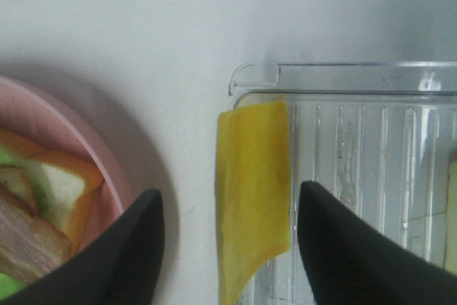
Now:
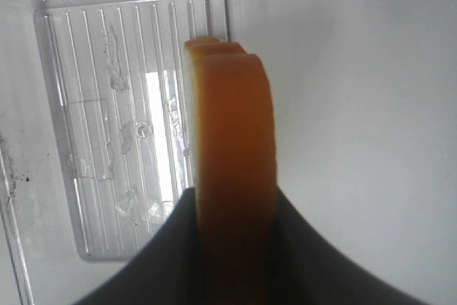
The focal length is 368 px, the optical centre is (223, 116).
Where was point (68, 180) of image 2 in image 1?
[259, 301]
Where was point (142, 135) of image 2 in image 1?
hidden
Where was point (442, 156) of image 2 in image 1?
out of view
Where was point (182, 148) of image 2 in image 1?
hidden
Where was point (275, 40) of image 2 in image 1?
out of view
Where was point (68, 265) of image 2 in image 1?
out of view
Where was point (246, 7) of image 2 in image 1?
out of view
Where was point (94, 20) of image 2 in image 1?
[329, 118]
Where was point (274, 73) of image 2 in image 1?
out of view
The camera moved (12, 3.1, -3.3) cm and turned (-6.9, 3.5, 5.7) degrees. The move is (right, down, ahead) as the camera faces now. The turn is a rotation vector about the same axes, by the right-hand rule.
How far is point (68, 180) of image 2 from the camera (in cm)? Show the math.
Match in image 1: (259, 301)
Lens distortion: small
With the camera's turn undone = (259, 301) rotated by (6.9, -3.5, -5.7) degrees = (250, 245)
Shift in x = 250 − 68 = 182 px
Pixels from centre = 250 − 223 = 27 px
Depth = (focal length × move right − pixels from centre × move ahead) ÷ shift = (368 × 12 − 27 × (-3.3)) ÷ 182 = (4416 − (-89.1)) ÷ 182 = 4505.1 ÷ 182 = 24.8 cm
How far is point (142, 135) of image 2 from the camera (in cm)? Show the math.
Match in image 1: hidden, so can't triangulate
Depth by eye ≈ 23.7 cm
